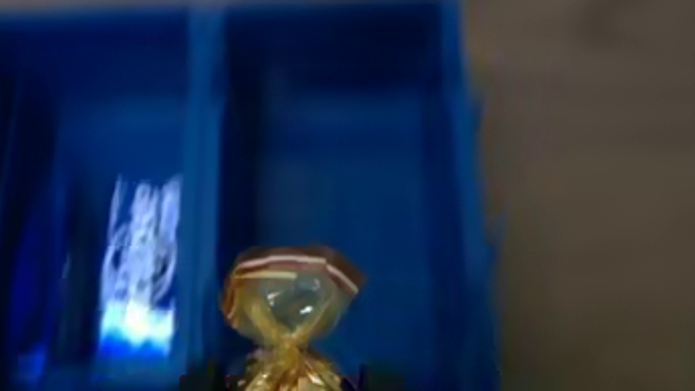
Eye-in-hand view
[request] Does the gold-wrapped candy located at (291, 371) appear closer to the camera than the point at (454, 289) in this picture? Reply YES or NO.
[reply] YES.
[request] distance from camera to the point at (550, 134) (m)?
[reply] 0.335 metres.
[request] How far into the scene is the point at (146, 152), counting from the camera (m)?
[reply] 0.316 metres.
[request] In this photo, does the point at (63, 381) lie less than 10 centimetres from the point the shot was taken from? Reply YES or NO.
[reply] NO.
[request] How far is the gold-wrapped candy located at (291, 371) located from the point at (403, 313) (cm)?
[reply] 22.1 centimetres.
